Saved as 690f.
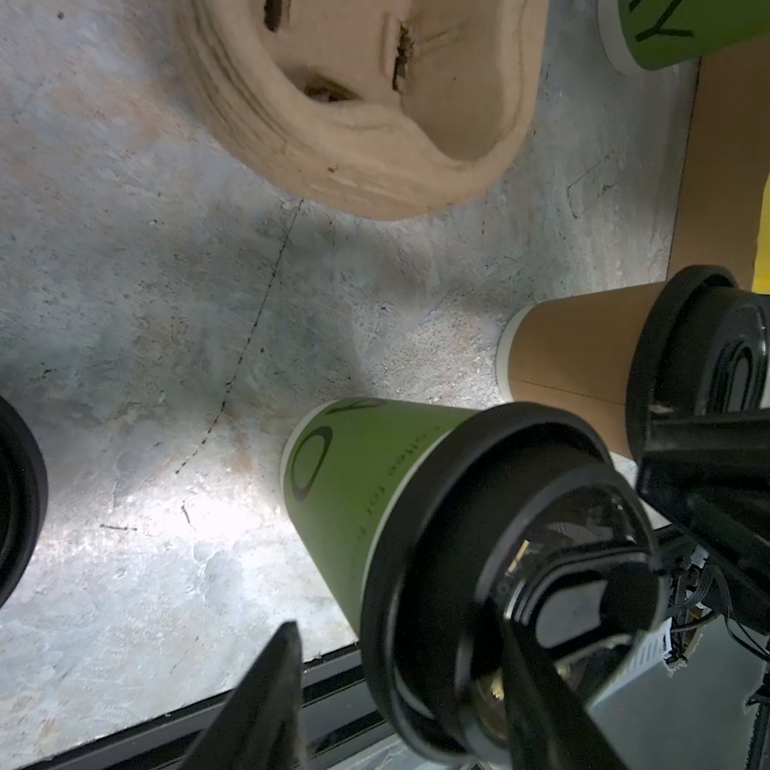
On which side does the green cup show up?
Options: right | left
right
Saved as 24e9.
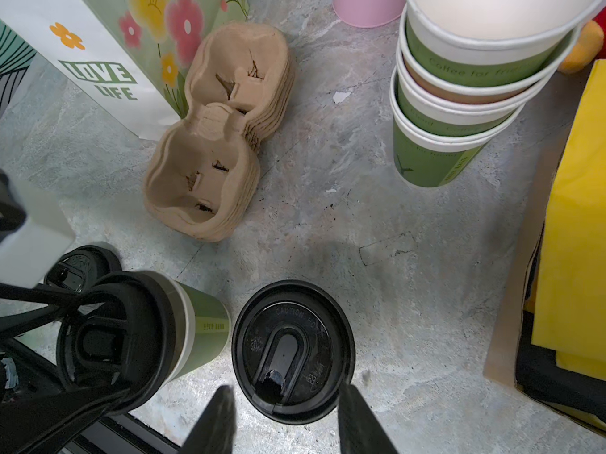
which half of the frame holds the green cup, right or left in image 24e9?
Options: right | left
left
